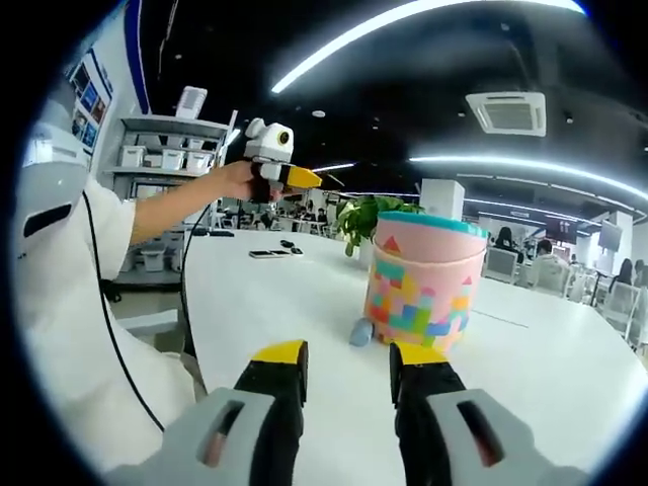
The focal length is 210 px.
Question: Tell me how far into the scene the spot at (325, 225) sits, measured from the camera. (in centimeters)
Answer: Approx. 623.2 centimeters

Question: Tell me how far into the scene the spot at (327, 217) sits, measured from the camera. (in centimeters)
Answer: Approx. 617.0 centimeters

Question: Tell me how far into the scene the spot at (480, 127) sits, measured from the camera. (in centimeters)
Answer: Approx. 223.6 centimeters

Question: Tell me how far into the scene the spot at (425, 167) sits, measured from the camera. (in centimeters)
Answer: Approx. 473.5 centimeters

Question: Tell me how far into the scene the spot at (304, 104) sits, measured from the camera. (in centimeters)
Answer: Approx. 282.2 centimeters

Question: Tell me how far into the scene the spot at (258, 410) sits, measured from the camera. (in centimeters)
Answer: Approx. 5.1 centimeters

